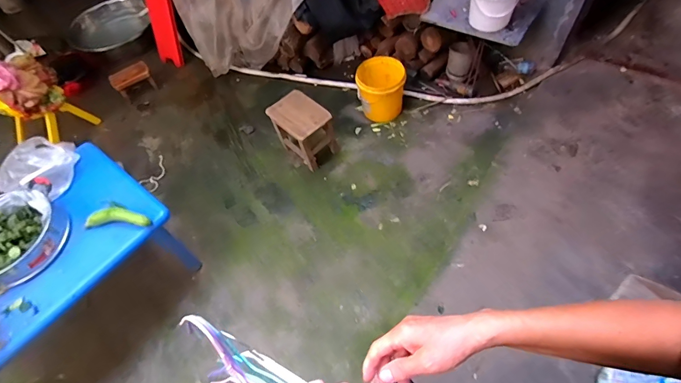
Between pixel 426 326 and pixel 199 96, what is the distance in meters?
2.139

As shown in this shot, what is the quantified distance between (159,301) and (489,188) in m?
1.520

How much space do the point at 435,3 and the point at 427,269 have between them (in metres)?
1.238

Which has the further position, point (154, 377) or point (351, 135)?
point (351, 135)

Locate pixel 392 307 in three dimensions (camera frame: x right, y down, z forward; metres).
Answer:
(0.207, 0.464, 1.431)

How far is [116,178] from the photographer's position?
1.349 metres

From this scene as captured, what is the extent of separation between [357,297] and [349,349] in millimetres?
204

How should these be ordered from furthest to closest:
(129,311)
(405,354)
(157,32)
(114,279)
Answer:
(157,32)
(114,279)
(129,311)
(405,354)

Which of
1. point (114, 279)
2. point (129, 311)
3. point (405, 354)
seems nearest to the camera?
point (405, 354)

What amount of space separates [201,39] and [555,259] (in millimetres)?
2101

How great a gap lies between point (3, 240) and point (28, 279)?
14.6 centimetres

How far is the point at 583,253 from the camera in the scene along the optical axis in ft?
4.583

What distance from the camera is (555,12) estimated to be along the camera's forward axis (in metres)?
1.597

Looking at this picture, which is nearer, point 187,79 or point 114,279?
point 114,279

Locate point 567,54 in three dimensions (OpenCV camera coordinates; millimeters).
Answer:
(1175, -709, 1827)

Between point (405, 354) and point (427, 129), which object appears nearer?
point (405, 354)

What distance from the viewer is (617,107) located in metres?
1.704

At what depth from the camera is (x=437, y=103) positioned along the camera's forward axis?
1.963m

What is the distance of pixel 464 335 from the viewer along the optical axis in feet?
1.284

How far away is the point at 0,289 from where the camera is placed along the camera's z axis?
1.139 m

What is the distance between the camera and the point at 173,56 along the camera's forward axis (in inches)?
91.47

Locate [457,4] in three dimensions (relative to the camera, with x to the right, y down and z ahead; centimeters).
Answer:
(53.7, -85.7, 163.6)

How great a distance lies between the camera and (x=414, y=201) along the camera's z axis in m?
1.678
